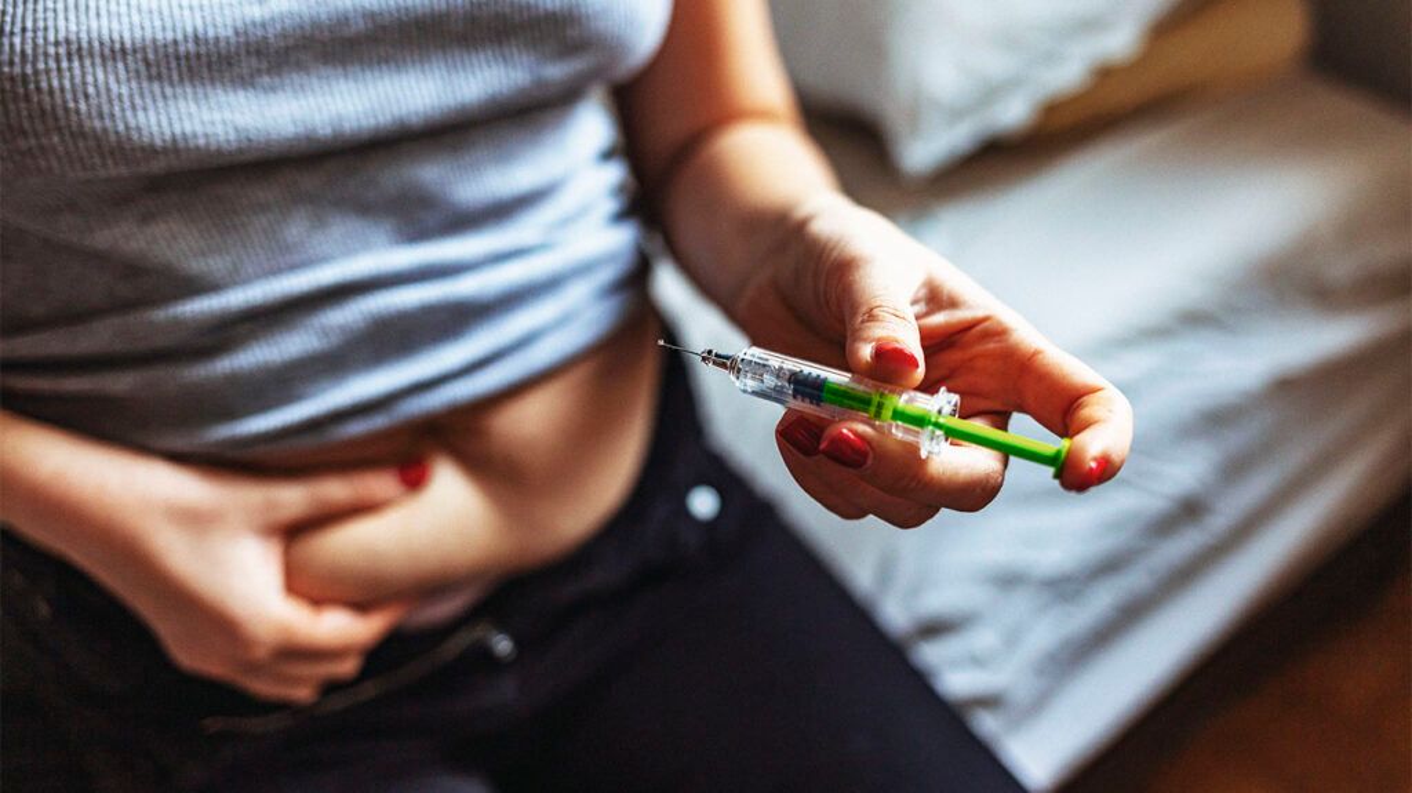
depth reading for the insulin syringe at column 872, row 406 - 17.8 inches
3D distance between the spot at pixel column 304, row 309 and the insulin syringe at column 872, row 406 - 9.1 inches
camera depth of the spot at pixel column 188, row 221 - 21.8 inches
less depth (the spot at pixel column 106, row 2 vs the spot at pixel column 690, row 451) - the spot at pixel column 106, row 2
